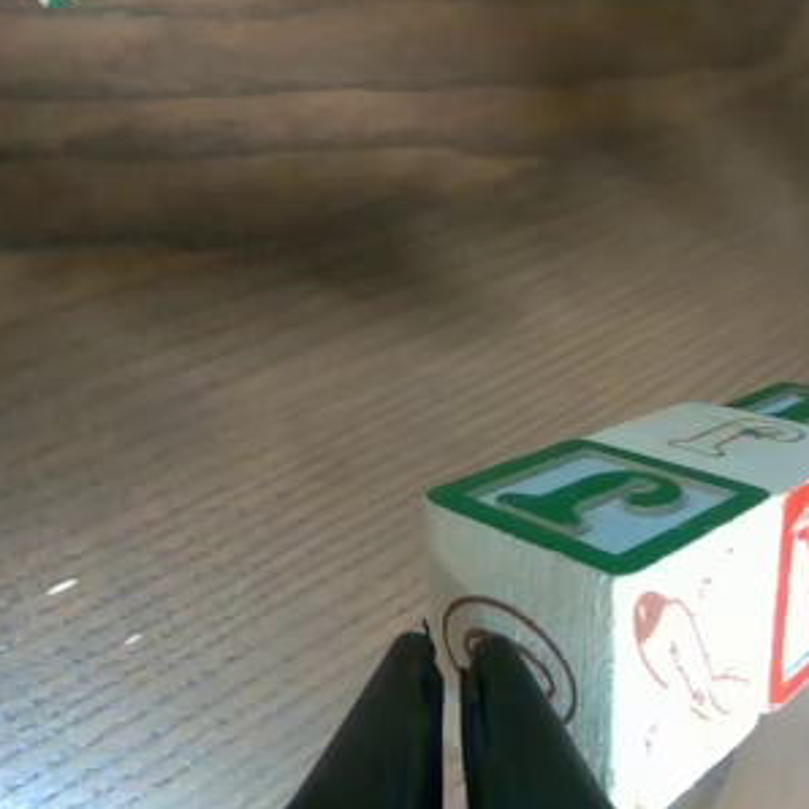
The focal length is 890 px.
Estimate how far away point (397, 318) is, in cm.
22.1
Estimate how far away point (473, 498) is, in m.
0.099
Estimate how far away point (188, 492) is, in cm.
18.6
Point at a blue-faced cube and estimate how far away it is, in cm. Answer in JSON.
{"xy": [658, 547], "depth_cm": 9.0}
